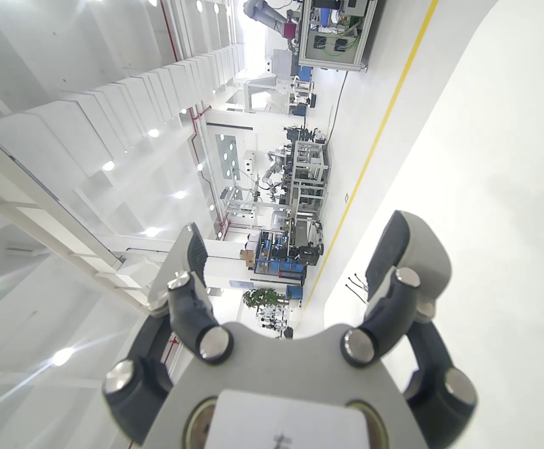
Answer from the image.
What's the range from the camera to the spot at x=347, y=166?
302 centimetres.

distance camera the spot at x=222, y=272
529 centimetres.

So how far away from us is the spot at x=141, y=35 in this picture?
357 centimetres.

